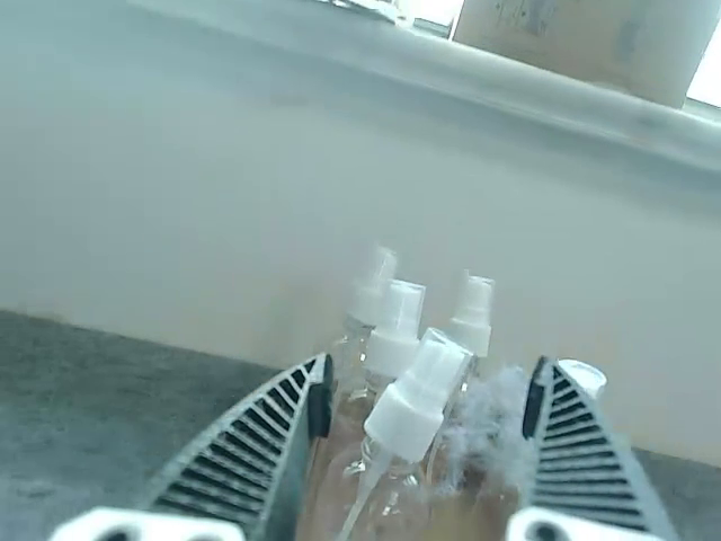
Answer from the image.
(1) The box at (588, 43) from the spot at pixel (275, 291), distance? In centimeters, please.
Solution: ~30.1 cm
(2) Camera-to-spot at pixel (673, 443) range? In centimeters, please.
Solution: ~44.6 cm
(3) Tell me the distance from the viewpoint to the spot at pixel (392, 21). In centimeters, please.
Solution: ~31.3 cm
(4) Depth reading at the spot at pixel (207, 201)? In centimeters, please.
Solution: ~38.0 cm
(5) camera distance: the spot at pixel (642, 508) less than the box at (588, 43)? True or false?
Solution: true
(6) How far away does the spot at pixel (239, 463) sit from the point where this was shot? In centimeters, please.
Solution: ~9.5 cm
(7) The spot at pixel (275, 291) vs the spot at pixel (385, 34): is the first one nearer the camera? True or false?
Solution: false
